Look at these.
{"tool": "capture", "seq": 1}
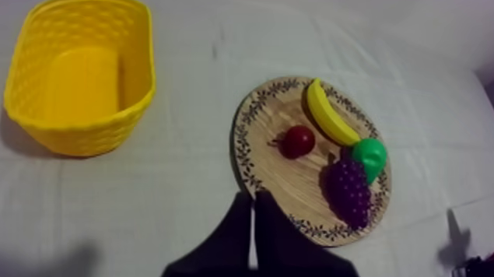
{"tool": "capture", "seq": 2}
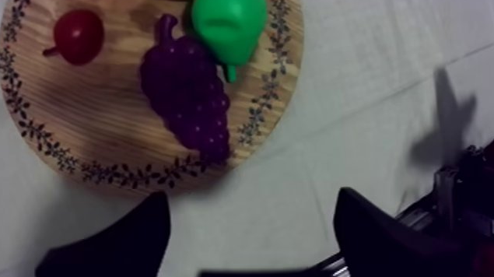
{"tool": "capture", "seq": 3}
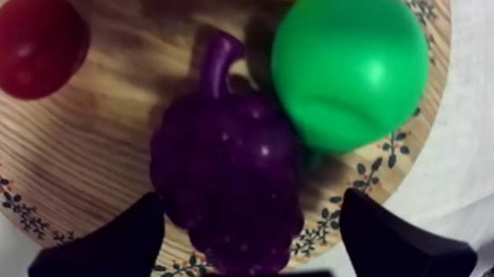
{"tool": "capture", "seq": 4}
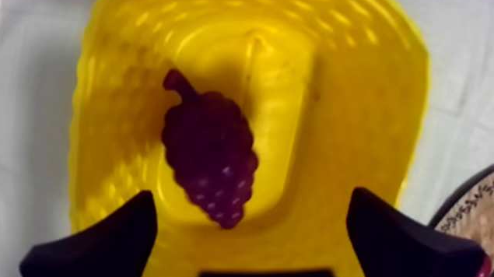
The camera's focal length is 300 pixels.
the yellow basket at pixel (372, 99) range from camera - 8 inches.
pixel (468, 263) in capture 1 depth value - 20 inches.
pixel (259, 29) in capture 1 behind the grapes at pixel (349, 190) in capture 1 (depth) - 7 inches.
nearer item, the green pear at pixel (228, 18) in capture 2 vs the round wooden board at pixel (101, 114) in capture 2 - The green pear.
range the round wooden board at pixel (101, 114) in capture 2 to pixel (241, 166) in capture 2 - 6 inches.
